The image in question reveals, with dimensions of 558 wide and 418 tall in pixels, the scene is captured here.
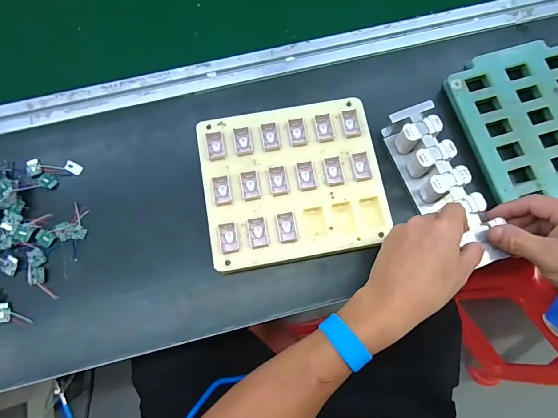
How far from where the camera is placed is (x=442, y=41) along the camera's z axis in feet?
1.57

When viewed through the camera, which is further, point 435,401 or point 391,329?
point 435,401

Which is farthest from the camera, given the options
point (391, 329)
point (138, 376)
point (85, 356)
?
point (138, 376)

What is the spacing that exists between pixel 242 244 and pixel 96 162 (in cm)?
21.1

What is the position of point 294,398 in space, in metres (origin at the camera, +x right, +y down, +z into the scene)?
(0.014, 0.158, 0.281)

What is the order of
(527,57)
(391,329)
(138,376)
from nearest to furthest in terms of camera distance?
(391,329), (527,57), (138,376)

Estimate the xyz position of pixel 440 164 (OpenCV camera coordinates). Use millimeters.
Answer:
(178, -48, 372)

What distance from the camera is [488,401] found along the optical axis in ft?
3.26

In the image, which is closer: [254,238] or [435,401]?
[254,238]

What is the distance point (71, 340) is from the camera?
385 mm

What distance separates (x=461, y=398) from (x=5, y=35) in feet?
6.18

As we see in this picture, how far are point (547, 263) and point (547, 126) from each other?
0.648 feet

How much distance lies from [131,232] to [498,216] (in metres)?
0.40

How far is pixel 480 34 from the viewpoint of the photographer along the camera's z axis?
1.557ft

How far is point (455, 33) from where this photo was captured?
476 millimetres

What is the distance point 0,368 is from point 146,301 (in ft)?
0.53

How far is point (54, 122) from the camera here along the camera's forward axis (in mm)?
460

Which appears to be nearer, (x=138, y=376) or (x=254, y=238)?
(x=254, y=238)

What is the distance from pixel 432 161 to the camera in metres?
0.37

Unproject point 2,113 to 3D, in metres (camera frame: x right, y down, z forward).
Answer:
(-0.340, -0.117, 0.463)

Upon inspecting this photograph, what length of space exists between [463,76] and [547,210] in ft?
0.66

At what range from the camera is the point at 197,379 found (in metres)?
0.53

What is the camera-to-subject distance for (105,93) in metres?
0.47
